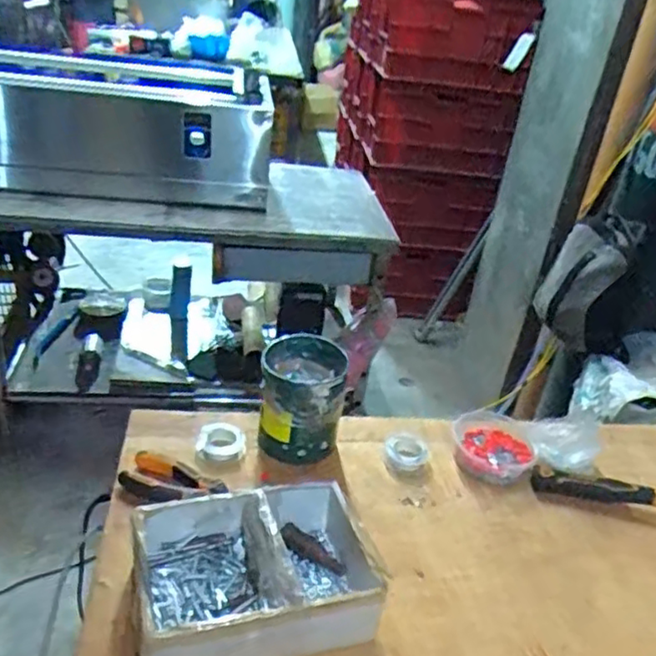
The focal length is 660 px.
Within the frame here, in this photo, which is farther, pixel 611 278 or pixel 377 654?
pixel 611 278

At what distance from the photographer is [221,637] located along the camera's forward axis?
0.564 metres

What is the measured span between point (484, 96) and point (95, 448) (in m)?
1.972

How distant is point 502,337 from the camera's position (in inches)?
91.19

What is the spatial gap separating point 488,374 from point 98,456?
1.342 meters

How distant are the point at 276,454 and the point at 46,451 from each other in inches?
47.99

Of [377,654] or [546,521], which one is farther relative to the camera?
[546,521]

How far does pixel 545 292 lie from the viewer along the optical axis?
1.526 meters

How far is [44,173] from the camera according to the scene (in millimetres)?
1665

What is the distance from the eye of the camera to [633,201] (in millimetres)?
1467

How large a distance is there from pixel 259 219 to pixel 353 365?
47.7 cm

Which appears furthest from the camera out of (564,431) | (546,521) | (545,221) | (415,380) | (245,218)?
(415,380)

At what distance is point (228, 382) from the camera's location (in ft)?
6.167

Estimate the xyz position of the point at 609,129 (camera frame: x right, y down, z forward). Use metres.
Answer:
(0.765, -0.539, 1.782)

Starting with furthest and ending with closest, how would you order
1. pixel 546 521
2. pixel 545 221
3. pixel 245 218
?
pixel 545 221 → pixel 245 218 → pixel 546 521

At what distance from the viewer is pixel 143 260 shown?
2675mm

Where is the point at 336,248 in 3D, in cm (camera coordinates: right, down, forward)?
(2.3, -21.0, 172.8)

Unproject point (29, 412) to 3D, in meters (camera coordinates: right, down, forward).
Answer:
(-0.824, 0.234, 1.811)

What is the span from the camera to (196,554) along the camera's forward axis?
679 millimetres

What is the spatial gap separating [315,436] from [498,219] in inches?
67.12

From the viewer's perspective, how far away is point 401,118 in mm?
2588

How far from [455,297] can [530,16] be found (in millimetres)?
1118

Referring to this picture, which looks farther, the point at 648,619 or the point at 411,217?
the point at 411,217
